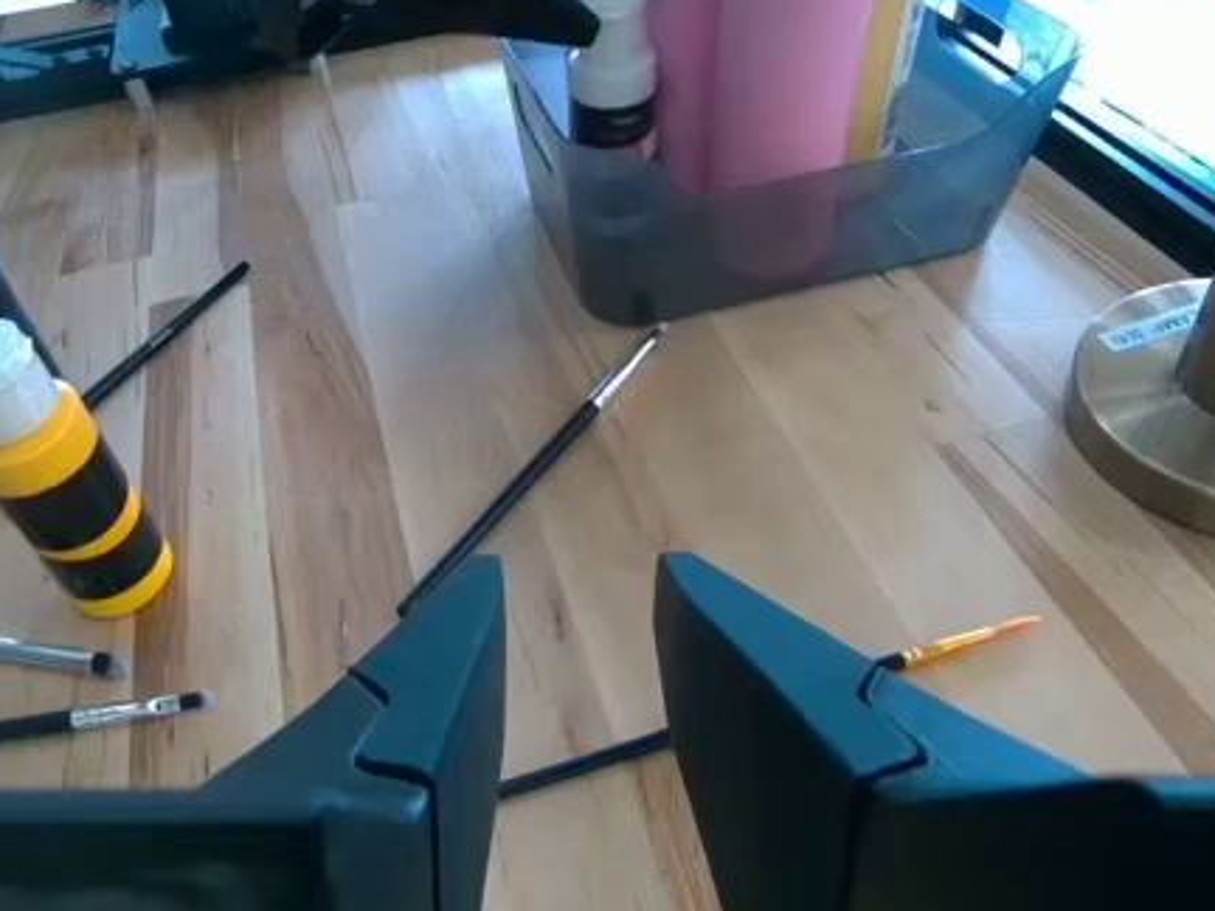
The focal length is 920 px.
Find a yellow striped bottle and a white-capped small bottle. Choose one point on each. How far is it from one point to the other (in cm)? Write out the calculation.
Yellow striped bottle: pixel (35, 454), depth ≈ 23.8 cm
White-capped small bottle: pixel (617, 63), depth ≈ 33.3 cm
Gap across the image ≈ 21.6 cm
Depth gap = 33.3 − 23.8 = 9.5 cm
Straight-line distance = √(gap across the image² + depth gap²) = √(21.6² + 9.5²) = 23.6 cm
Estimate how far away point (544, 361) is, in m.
0.352
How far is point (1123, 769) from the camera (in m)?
0.227
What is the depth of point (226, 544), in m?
0.304
